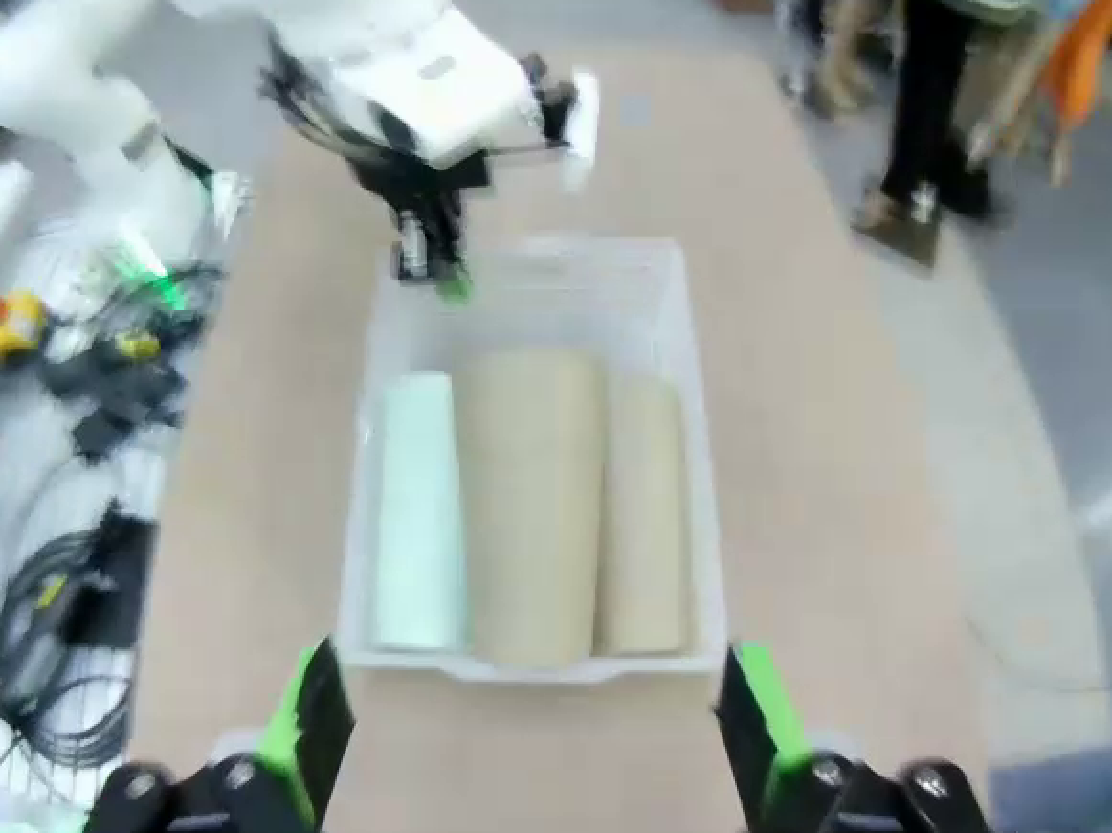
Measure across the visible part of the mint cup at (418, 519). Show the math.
True size ≈ 15.8 cm
Endpoints: (418, 374), (418, 650)
Size in the image = 650 - 374 = 276 px
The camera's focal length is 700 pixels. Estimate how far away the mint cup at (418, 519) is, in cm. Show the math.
Depth = focal length × true size / size in the image = 700 × 15.8 / 276 = 40.1 cm
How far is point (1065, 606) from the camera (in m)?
1.229
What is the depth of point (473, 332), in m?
0.543
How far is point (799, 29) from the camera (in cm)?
224.7
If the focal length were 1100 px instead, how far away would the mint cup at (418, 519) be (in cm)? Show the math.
Depth = focal length × true size / size in the image = 1100 × 15.8 / 276 = 63.0 cm
